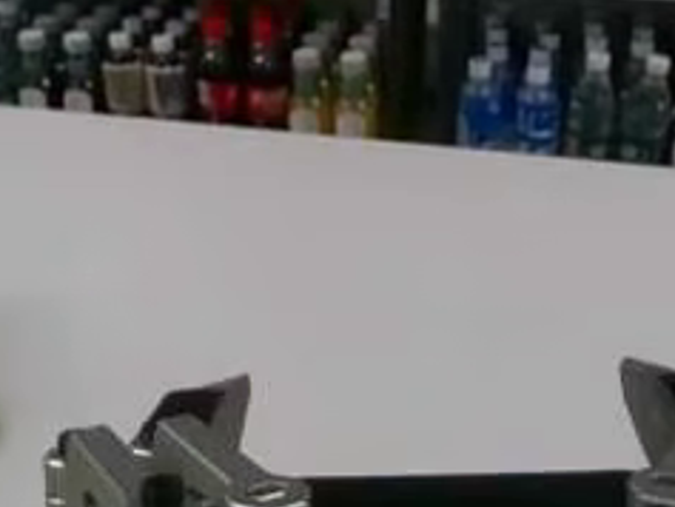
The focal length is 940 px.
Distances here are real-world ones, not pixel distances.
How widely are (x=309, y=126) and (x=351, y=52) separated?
126mm

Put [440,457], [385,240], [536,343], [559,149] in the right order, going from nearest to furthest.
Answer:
1. [440,457]
2. [536,343]
3. [385,240]
4. [559,149]

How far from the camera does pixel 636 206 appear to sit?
52.0 centimetres

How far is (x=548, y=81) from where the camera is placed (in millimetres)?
1298

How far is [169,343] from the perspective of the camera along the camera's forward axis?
43.9 cm

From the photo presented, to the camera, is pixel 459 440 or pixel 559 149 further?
pixel 559 149

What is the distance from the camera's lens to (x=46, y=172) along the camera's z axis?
575 millimetres

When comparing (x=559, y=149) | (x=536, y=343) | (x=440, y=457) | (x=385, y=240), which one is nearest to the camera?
(x=440, y=457)

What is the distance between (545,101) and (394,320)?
926 millimetres

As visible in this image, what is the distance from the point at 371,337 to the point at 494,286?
7.1cm

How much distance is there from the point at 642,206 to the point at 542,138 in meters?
0.819

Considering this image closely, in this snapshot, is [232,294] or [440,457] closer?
[440,457]

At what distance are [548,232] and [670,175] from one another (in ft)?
0.340

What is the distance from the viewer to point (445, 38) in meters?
1.242

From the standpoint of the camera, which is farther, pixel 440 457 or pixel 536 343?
pixel 536 343

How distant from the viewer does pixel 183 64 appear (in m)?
1.414

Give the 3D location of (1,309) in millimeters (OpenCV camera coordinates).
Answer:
(-159, 26, 465)

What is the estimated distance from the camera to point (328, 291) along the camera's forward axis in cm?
46.7

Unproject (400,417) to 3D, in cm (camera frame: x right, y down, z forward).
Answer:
(2.7, 6.7, 39.4)

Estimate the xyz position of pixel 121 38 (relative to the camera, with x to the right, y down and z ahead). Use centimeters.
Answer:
(-32.2, -32.4, 142.2)

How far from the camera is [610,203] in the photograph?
0.523 metres

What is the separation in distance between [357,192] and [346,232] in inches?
1.65

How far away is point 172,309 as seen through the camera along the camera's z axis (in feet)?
1.506
